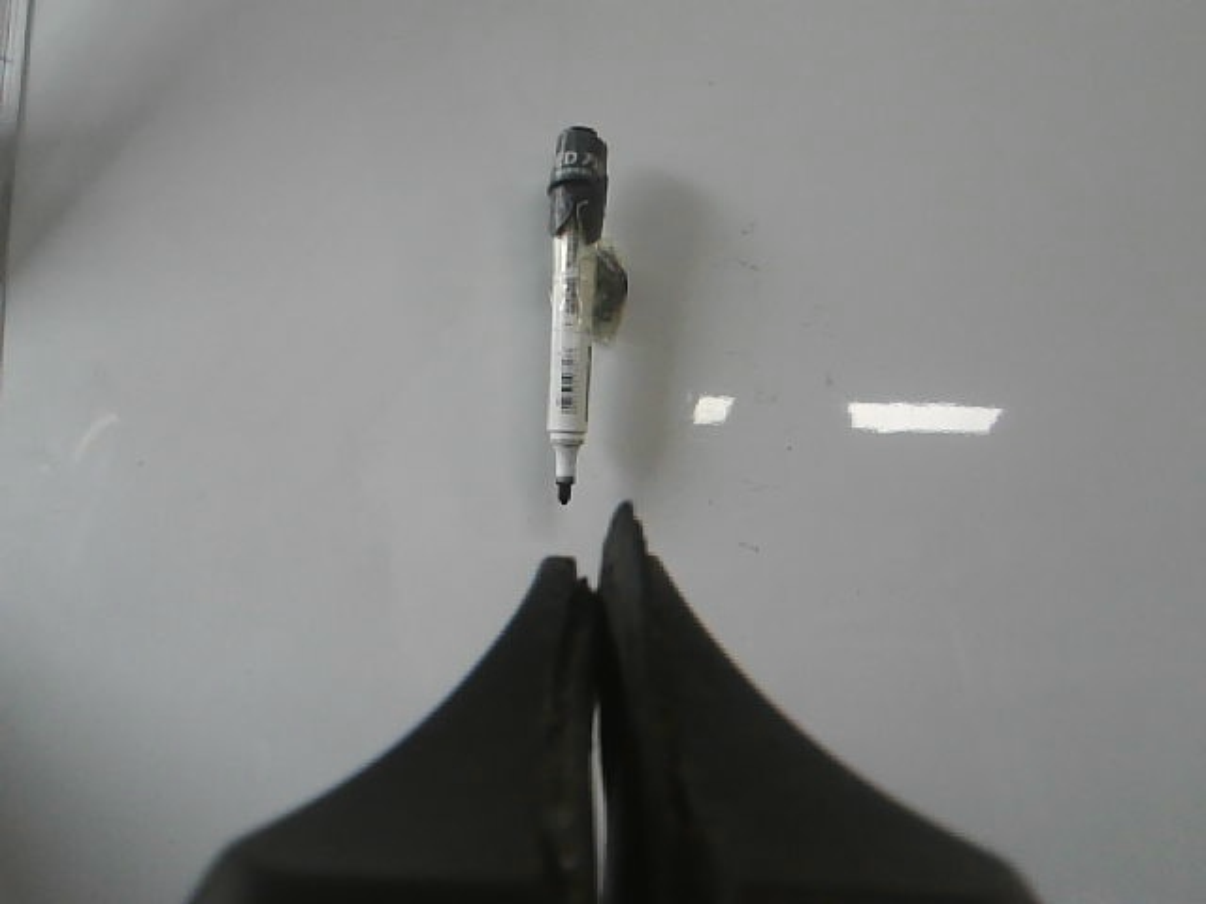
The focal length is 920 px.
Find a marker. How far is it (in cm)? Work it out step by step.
Pixel: (579, 164)
Edges: (575, 477), (578, 127)
Size in the image = sqrt((578 - 575)^2 + (477 - 127)^2) = 350 px
Actual size ≈ 12.7 cm
Depth = focal length * actual size / size in the image = 920 * 12.7 / 350 = 33.4 cm
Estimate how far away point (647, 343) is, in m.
0.360
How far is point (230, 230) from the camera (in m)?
0.375
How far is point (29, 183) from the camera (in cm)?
38.4
